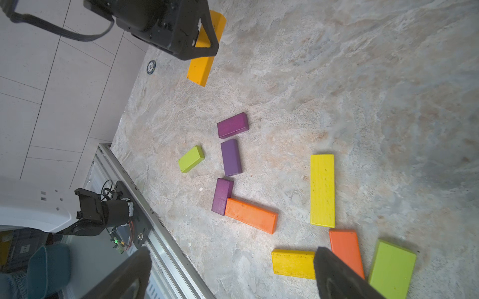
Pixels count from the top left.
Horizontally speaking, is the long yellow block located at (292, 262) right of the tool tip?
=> Yes
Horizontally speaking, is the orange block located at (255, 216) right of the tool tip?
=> Yes
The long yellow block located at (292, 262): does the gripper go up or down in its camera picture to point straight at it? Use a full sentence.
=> Pointing the TCP at the long yellow block located at (292, 262) means moving it in the image down.
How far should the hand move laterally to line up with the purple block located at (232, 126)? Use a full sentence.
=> The left-right offset of the purple block located at (232, 126) with respect to the end effector is 3 millimetres to the left.
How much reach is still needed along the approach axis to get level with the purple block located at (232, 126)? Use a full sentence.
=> Ignoring sideways offset, the purple block located at (232, 126) is ahead of the fingertips along the gripper's pointing direction by 249 millimetres.
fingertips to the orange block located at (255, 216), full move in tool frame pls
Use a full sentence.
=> It's 36 millimetres to the right, 114 millimetres down and 144 millimetres forward.
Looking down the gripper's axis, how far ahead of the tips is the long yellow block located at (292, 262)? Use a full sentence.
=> The gripper's remaining advance to be level with the long yellow block located at (292, 262) is 91 millimetres.
